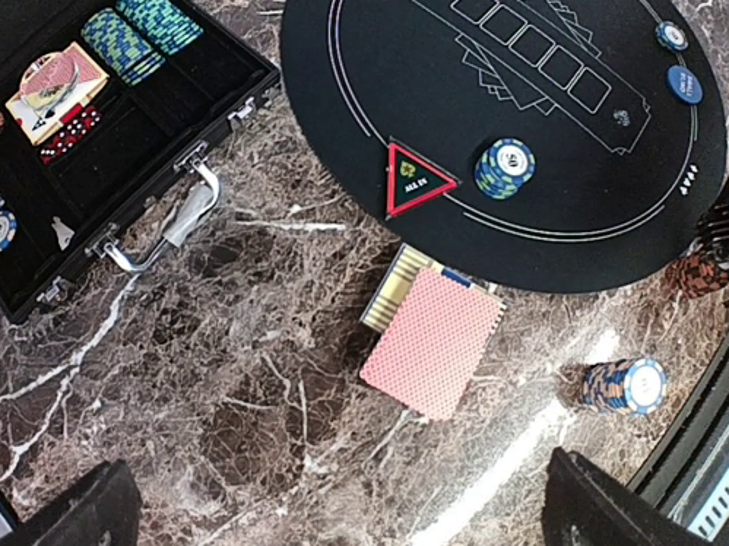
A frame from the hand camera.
[request] Compute the distance along the gripper's forward axis from the finger tips to the red triangle marker at (x=418, y=181).
Options: 311 mm | 220 mm | 619 mm | 439 mm
[reply] 311 mm
[request] Which side of the fingers is the red triangle marker at (x=418, y=181) on, and how far over?
Options: right: 66 mm | left: 66 mm
[reply] right: 66 mm
